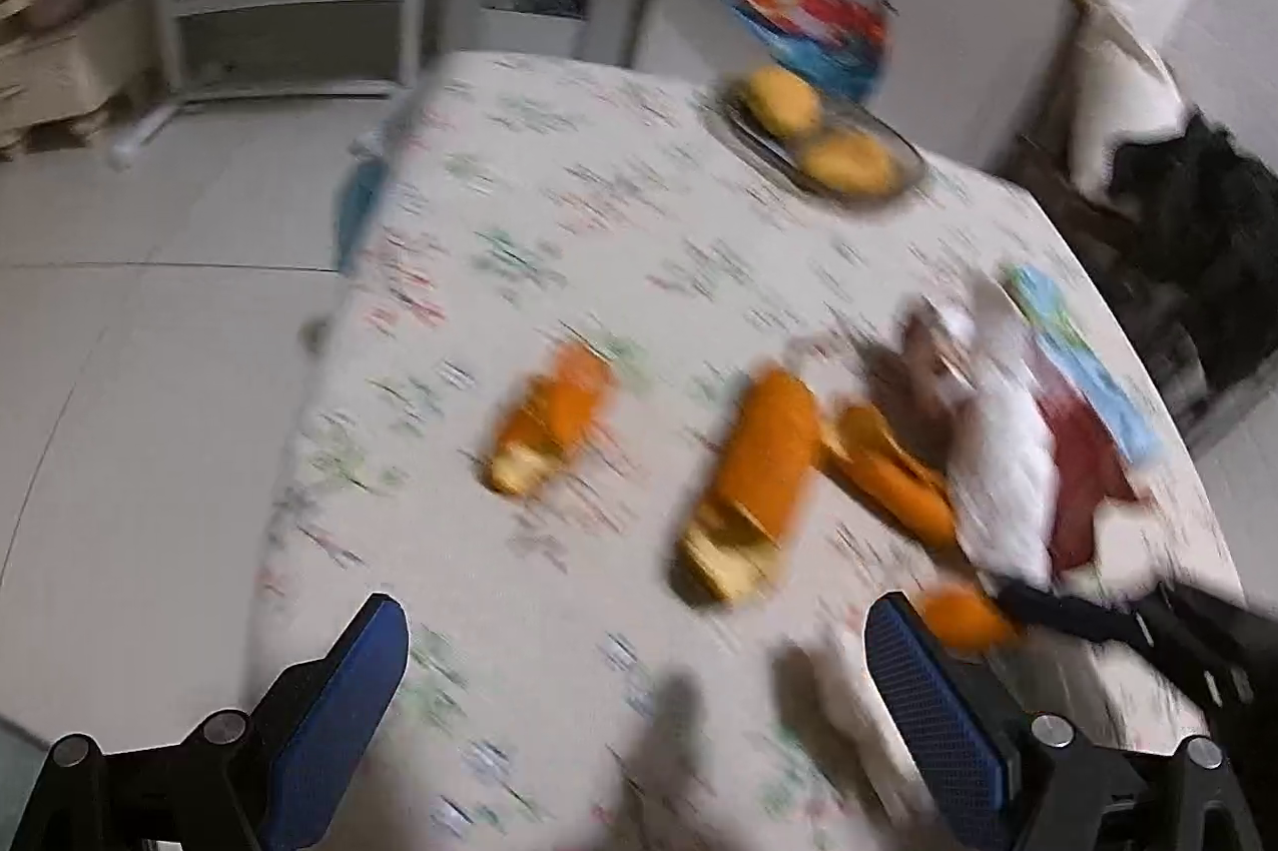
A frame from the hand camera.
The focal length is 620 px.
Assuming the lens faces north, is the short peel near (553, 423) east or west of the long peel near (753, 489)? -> West.
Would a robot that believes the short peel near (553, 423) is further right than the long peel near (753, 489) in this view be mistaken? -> Yes.
